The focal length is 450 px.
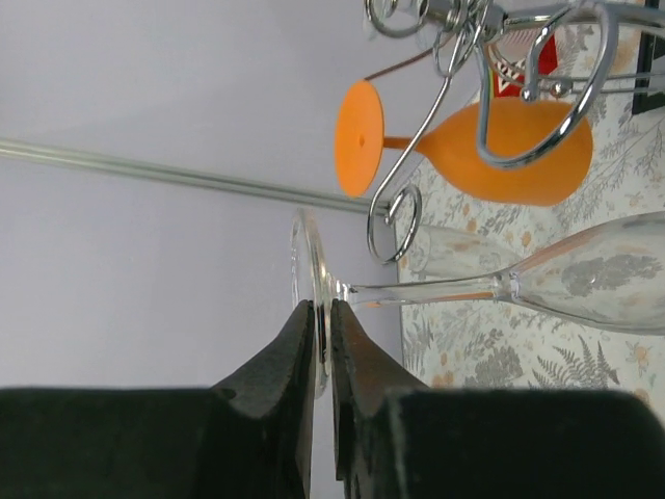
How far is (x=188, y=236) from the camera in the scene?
3.319ft

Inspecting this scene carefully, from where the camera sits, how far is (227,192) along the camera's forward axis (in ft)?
3.56

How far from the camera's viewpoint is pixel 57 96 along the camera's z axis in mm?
834

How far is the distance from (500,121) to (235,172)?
823 millimetres

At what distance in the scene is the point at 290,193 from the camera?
3.658ft

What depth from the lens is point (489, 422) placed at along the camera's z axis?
0.03 metres

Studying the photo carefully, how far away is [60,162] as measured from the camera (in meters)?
0.97

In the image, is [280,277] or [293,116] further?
[280,277]

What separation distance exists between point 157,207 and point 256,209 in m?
0.23

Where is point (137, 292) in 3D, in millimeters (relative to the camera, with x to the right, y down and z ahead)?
(-407, 90, 928)

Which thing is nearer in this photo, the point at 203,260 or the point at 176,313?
the point at 176,313

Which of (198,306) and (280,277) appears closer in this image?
(198,306)

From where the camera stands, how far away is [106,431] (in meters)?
0.03

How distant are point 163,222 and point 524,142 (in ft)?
2.84

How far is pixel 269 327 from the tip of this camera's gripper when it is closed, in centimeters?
85.7

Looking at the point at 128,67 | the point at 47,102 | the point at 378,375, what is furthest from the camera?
the point at 47,102

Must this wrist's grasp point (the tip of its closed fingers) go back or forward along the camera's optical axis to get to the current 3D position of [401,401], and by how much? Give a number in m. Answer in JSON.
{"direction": "back", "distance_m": 0.116}

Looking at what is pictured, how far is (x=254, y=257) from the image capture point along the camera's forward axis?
1040 millimetres

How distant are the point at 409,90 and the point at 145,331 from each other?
0.70m

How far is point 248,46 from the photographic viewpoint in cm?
74.3

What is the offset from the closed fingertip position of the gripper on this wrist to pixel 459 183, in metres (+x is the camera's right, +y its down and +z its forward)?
(0.094, -0.067, 0.174)

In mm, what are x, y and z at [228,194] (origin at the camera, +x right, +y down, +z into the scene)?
(-253, -131, 1084)

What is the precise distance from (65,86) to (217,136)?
0.29m

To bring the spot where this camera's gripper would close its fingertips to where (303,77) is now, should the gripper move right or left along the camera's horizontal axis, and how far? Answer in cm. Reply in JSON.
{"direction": "left", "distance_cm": 4.8}

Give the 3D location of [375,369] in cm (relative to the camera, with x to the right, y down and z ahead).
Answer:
(0.8, 2.3, 8.6)

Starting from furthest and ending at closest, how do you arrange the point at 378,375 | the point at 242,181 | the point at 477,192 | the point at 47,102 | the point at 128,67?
the point at 242,181, the point at 47,102, the point at 128,67, the point at 477,192, the point at 378,375

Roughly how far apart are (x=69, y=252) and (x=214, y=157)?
1.189ft
